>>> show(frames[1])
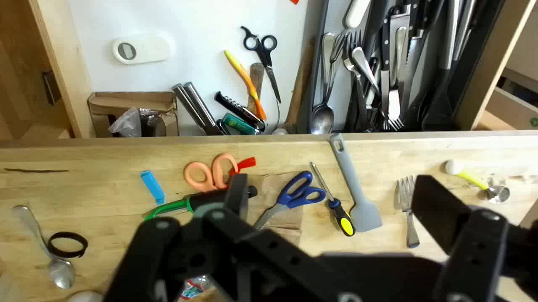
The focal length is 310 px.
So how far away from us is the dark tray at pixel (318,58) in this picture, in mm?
590 millimetres.
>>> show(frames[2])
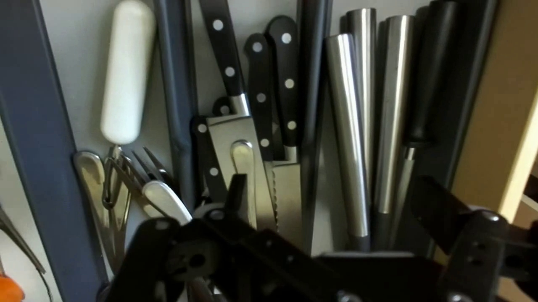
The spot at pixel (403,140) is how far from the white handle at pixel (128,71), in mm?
223 millimetres.
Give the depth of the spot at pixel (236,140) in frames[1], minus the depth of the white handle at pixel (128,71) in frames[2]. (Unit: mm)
249 millimetres.
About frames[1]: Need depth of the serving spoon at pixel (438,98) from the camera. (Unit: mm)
665 millimetres.
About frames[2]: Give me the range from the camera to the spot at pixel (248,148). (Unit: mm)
257 millimetres.
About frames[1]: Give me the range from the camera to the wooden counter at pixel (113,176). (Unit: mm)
474 millimetres.
